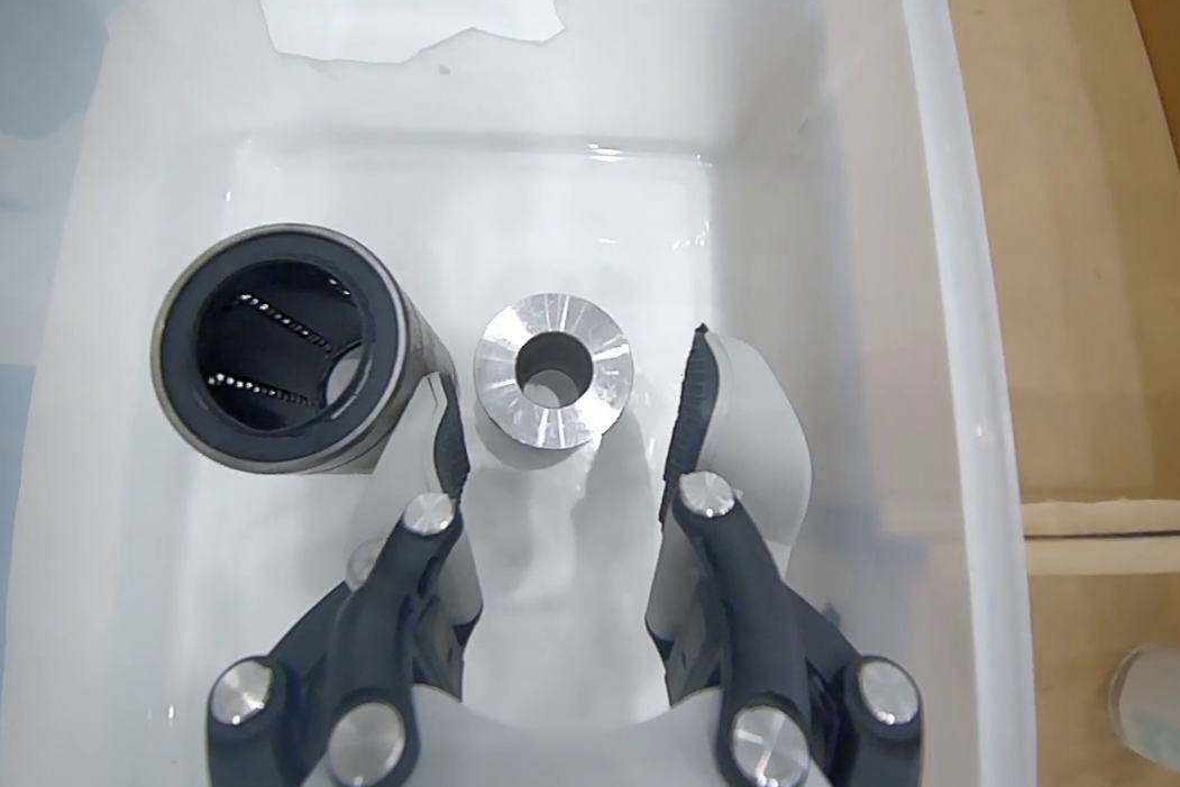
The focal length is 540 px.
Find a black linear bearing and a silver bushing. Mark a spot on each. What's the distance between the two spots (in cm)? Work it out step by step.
Black linear bearing: pixel (280, 346), depth ≈ 13.5 cm
Silver bushing: pixel (554, 384), depth ≈ 14.1 cm
Gap in the image plane ≈ 7.0 cm
Depth gap = 14.1 − 13.5 = 0.6 cm
Straight-line distance = √(gap in the image plane² + depth gap²) = √(7.0² + 0.6²) = 7.0 cm
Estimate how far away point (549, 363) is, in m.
0.138
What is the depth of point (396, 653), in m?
0.067
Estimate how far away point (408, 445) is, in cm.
10.6
